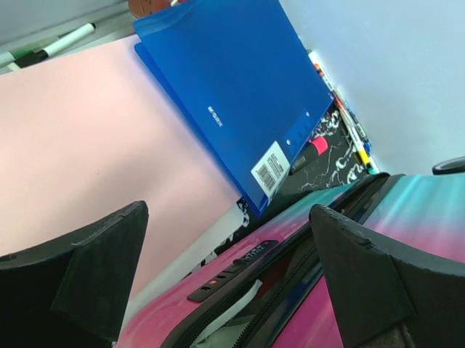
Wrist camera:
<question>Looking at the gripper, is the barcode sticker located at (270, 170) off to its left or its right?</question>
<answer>right</answer>
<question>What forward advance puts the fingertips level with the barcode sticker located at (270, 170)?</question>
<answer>6.2 in</answer>
